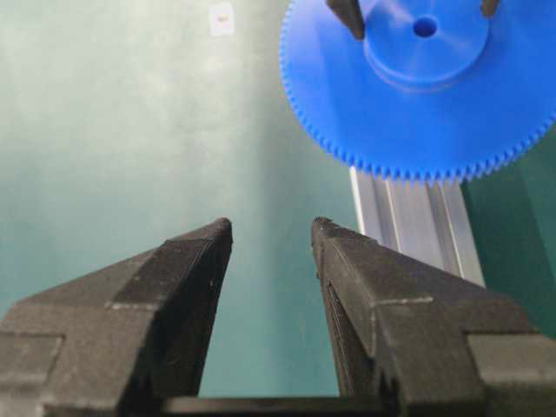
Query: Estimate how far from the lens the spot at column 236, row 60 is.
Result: I'd say 16.5 in.
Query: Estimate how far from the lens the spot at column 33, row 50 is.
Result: I'd say 18.1 in.
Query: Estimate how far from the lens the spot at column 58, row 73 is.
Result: I'd say 17.4 in.
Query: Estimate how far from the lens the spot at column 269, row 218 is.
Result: I'd say 14.1 in.
